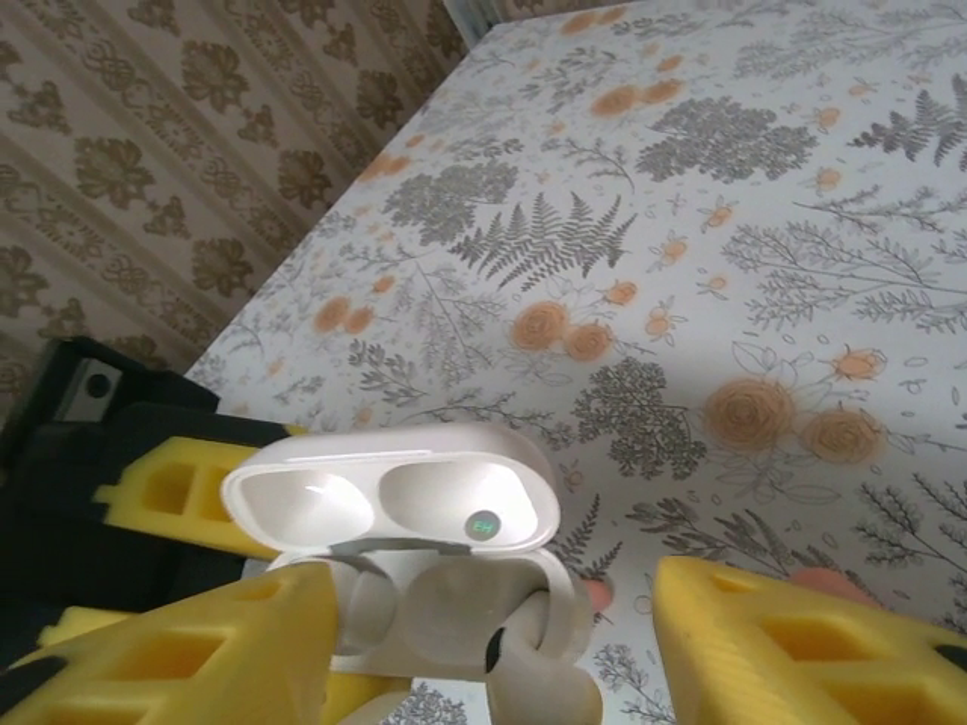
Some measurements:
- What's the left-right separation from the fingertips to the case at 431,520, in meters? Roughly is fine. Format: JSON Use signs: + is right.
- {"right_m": -0.01}
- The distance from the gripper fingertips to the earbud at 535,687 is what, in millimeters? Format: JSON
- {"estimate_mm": 16}
